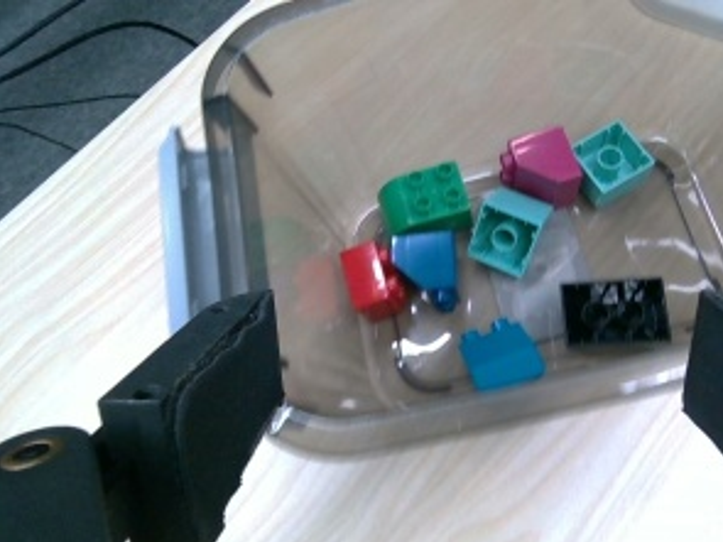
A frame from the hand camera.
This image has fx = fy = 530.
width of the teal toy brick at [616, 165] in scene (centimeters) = 3.5
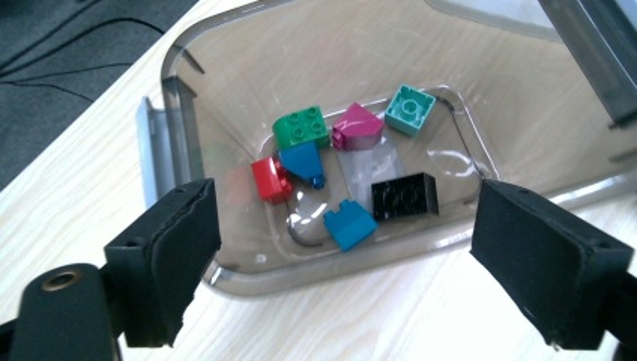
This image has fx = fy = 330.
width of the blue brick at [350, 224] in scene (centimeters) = 3.1
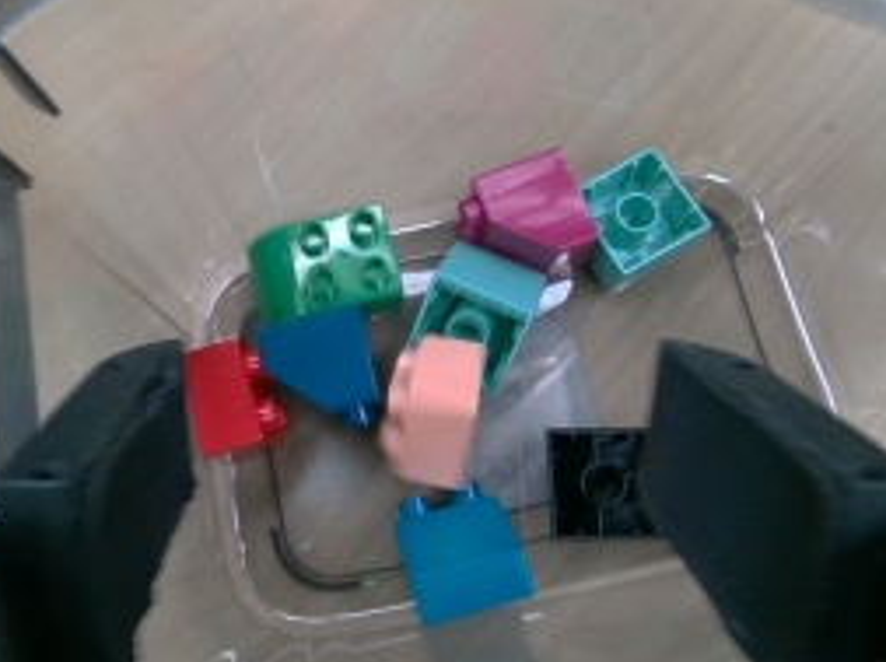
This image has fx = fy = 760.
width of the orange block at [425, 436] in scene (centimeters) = 2.4
